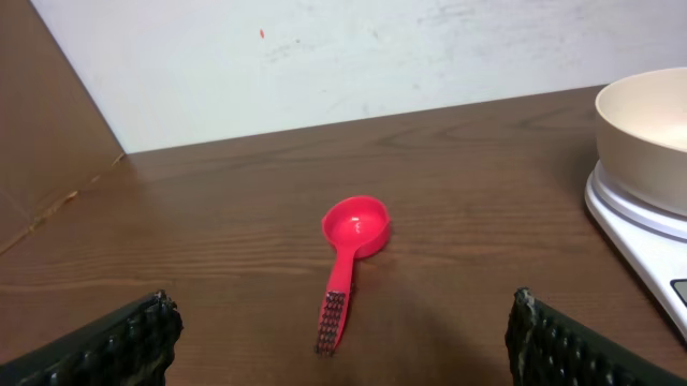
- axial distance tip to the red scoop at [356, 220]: 24.0 centimeters
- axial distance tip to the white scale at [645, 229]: 15.8 centimeters
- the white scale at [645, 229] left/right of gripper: right
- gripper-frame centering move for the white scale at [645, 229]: right: 23.3 centimeters; down: 7.2 centimeters
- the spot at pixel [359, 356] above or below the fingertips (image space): below
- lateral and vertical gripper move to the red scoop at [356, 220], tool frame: right: 1.0 centimeters; down: 11.1 centimeters
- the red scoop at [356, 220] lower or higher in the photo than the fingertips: higher
